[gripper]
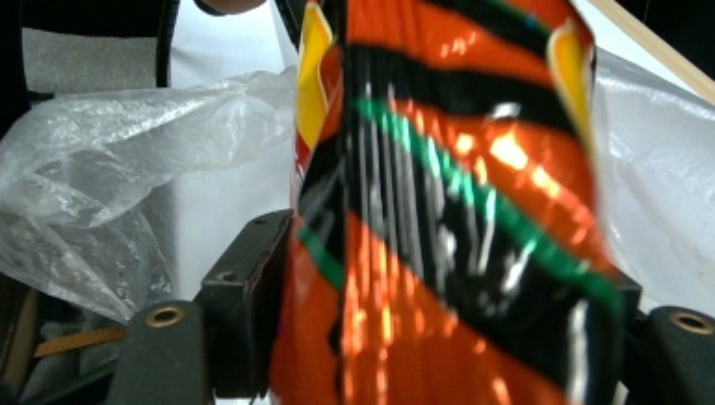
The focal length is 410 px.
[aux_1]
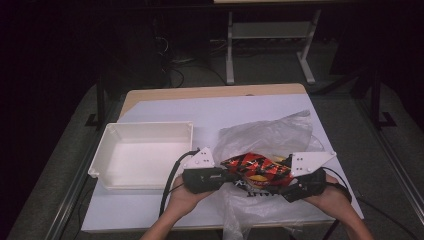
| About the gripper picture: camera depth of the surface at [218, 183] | 268 mm |
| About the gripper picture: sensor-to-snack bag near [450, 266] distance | 58 mm |
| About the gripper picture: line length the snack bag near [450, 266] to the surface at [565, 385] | 22 mm |
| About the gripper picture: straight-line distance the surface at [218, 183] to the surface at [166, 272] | 70 mm |
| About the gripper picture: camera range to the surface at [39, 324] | 278 mm |
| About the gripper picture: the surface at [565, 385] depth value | 54 mm |
